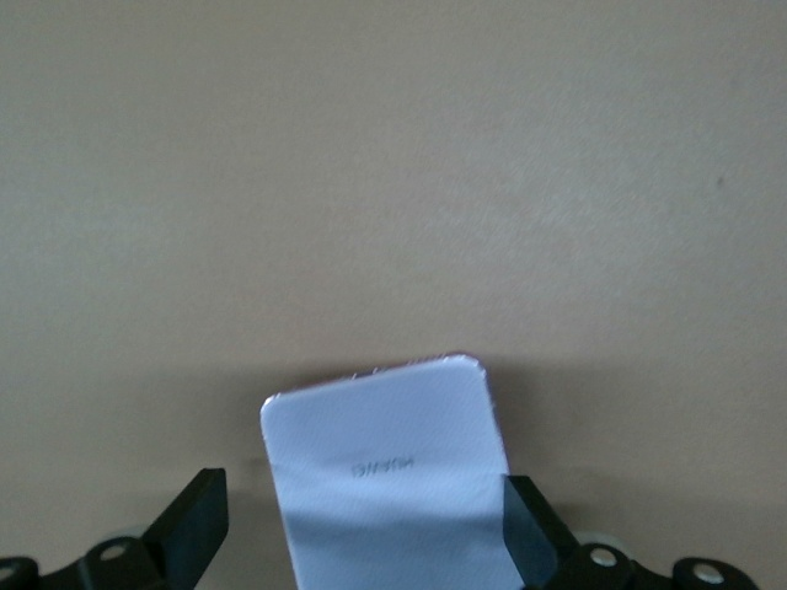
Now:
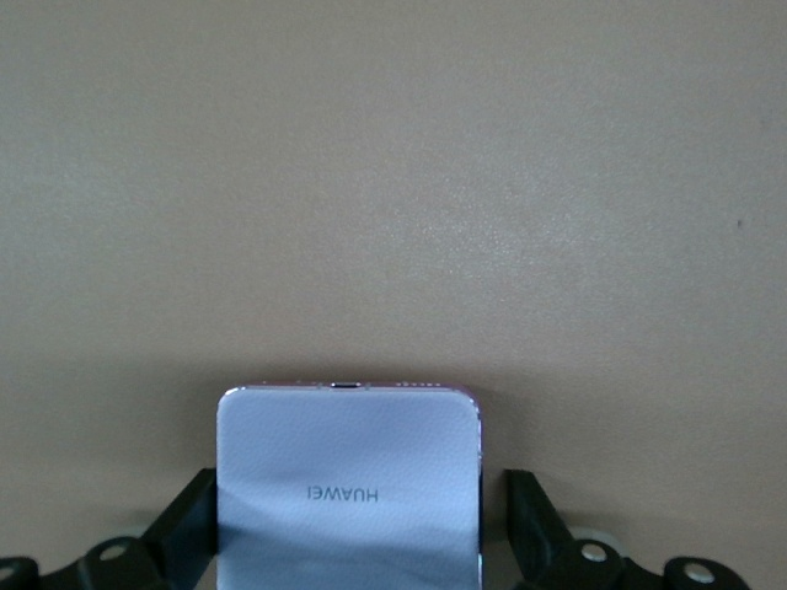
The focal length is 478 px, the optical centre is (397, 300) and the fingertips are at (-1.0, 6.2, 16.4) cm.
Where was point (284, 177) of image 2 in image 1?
[298, 195]
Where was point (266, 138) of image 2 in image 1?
[278, 163]
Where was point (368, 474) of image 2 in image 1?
[400, 445]
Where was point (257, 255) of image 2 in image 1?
[283, 266]
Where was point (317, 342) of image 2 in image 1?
[344, 336]
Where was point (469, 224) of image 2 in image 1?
[465, 215]
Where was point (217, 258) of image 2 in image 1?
[249, 274]
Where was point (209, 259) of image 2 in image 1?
[243, 276]
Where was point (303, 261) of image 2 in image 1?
[322, 267]
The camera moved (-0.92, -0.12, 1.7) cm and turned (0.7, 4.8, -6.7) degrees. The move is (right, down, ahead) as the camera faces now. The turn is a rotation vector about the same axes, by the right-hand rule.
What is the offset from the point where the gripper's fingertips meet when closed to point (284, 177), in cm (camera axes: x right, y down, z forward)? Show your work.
In image 1: (298, 195)
Lens distortion: small
Without the rotation = (298, 195) rotated by (-0.7, -4.8, 6.7) degrees = (269, 186)
Parallax in x = 269 - 284 = -15 px
Pixels from centre = 269 - 397 = -128 px
Depth = (focal length * move right - pixels from centre * move ahead) / parallax = (478 * (-0.92) - (-128) * 1.7) / (-15) = (-439.76 - (-217.6)) / (-15) = -222.16 / (-15) = 14.8 cm
Right of the camera = (x - centre x) * depth / focal length = (284 - 397) * 14.8 / 478 = -3.5 cm
Down from the camera = (y - centre y) * depth / focal length = (177 - 300) * 14.8 / 478 = -3.8 cm
Offset = (right, down, depth) - fingertips = (-3.5, -3.8, 14.8) - (-1.0, 6.2, 16.4) = (-2.5, -10.0, -1.6) cm
Between the fingers? no
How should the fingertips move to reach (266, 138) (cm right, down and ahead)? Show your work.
In image 1: (278, 163)
Lens distortion: small
Without the rotation = (278, 163) rotated by (-0.7, -4.8, 6.7) degrees = (252, 151)
Parallax in x = 252 - 266 = -14 px
Pixels from centre = 252 - 397 = -145 px
Depth = (focal length * move right - pixels from centre * move ahead) / parallax = (478 * (-0.92) - (-145) * 1.7) / (-14) = (-439.76 - (-246.5)) / (-14) = -193.26 / (-14) = 13.8 cm
Right of the camera = (x - centre x) * depth / focal length = (266 - 397) * 13.8 / 478 = -3.8 cm
Down from the camera = (y - centre y) * depth / focal length = (138 - 300) * 13.8 / 478 = -4.7 cm
Offset = (right, down, depth) - fingertips = (-3.8, -4.7, 13.8) - (-1.0, 6.2, 16.4) = (-2.8, -10.9, -2.6) cm
Between the fingers? no
